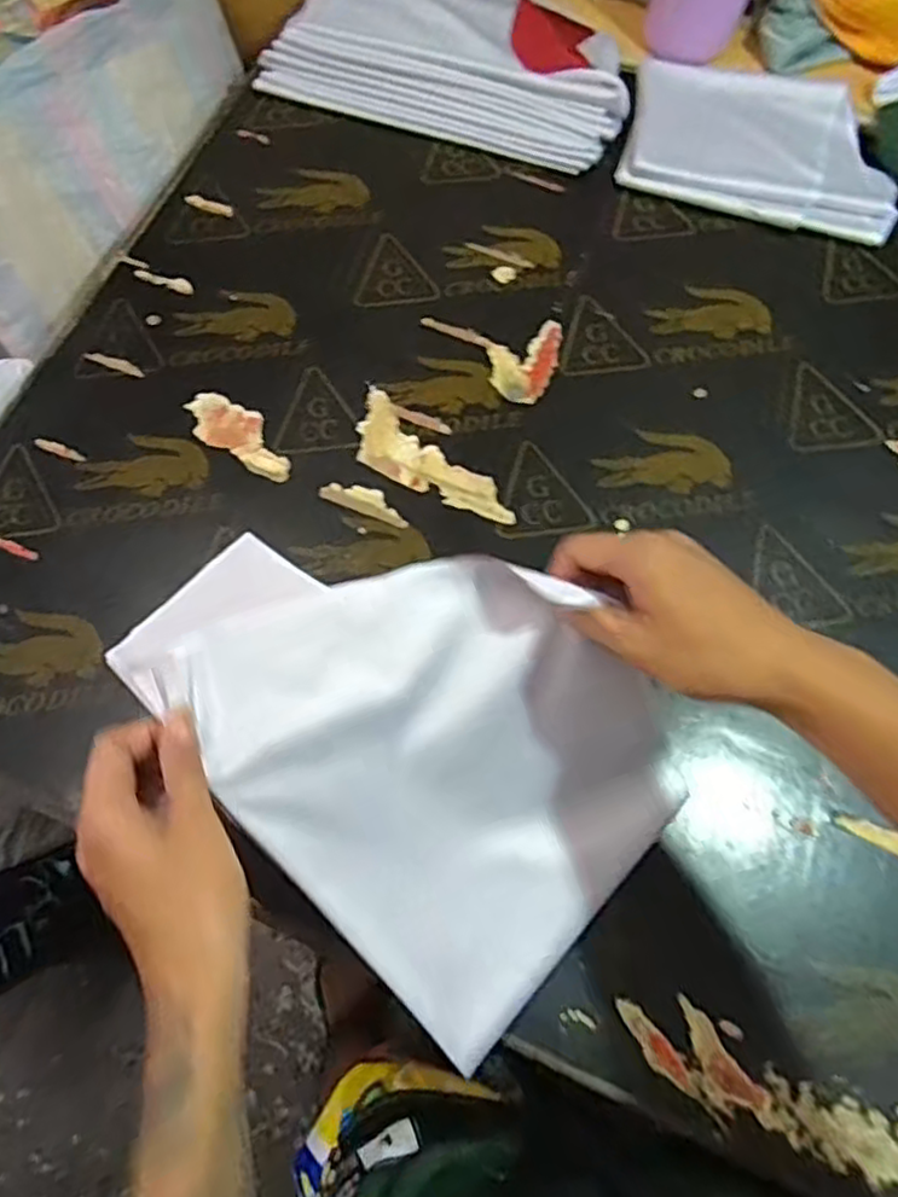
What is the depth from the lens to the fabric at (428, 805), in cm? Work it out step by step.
Edge pixels: (226, 548), (580, 938)
Physical span across the line of sight ≈ 31.1 cm
Apparent span = √((580 − 226)² + (938 − 548)²) = 527 px
Focal length ≈ 790 px
Distance = focal length × physical span ÷ apparent span = 790 × 31.1 ÷ 527 = 46.6 cm
